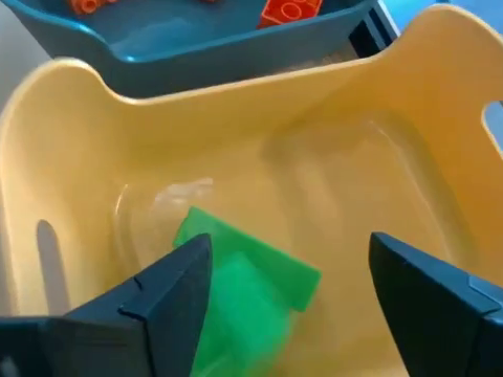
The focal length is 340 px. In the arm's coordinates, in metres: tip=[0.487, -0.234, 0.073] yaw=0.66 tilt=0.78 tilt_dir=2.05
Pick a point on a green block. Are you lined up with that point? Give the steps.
Green block: at (246, 283)
Spot straight below the gripper: (270, 269)
Gap right in the image ≈ -0.011 m
Gap up in the image ≈ -0.006 m
Image right, in the arm's axes = (cos(yaw), sin(yaw)) = (cos(0.66), sin(0.66)) = (0.790, 0.613)
Image up, in the arm's axes = (-sin(yaw), cos(yaw)) = (-0.613, 0.790)
Move = gap right * image right + gap up * image up = -0.011 * (0.790, 0.613) + (-0.006) * (-0.613, 0.790) = (-0.005, -0.011) m
New position = tip + move = (0.487, -0.234) + (-0.005, -0.011) = (0.482, -0.245) m
Length of the move = sqrt((-0.005)^2 + (-0.011)^2) = 0.012 m
Lined up (within 0.02 m)? 0.012 < 0.02, so yes
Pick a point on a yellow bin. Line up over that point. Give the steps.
Yellow bin: at (423, 157)
Spot straight below the gripper: (270, 269)
Gap right in the image ≈ 0.098 m
Gap up in the image ≈ 0.072 m
Image right, in the arm's axes = (cos(yaw), sin(yaw)) = (cos(0.66), sin(0.66)) = (0.790, 0.613)
Image up, in the arm's axes = (-sin(yaw), cos(yaw)) = (-0.613, 0.790)
Move = gap right * image right + gap up * image up = 0.098 * (0.790, 0.613) + 0.072 * (-0.613, 0.790) = (0.033, 0.117) m
New position = tip + move = (0.487, -0.234) + (0.033, 0.117) = (0.520, -0.117) m
Length of the move = sqrt(0.033^2 + 0.117^2) = 0.122 m
Lined up already (within 0.02 m)? 0.122 >= 0.02, so no
